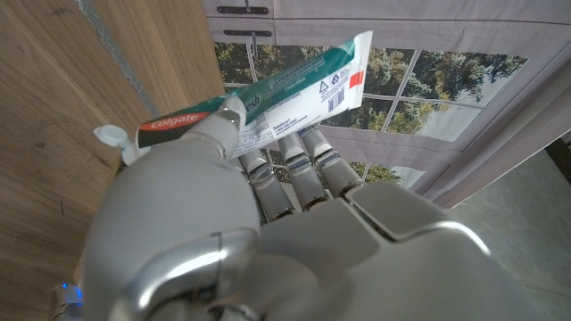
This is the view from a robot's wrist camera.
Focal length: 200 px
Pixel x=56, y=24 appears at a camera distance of 22.8 cm.
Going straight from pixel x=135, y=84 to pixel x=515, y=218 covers 138.8 cm.
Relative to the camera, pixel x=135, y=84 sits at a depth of 33.3 cm.
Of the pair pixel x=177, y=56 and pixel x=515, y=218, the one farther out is pixel x=515, y=218.
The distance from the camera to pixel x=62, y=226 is 26.6 cm.
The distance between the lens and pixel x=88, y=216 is 29.6 cm.
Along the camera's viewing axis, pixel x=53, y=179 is 25.0 cm out.
